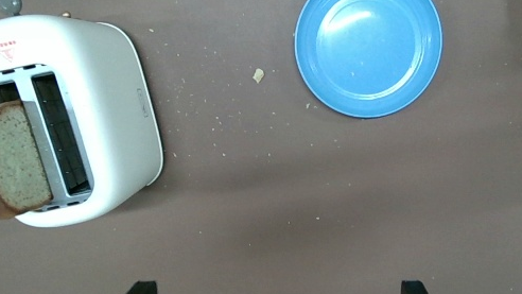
If this photo were flipped vertically, would the white toaster appear on the right or left side of the gripper?
Answer:
Left
If the camera had to face away from the white toaster, which way would it rotate, left or right?
Answer:
Right
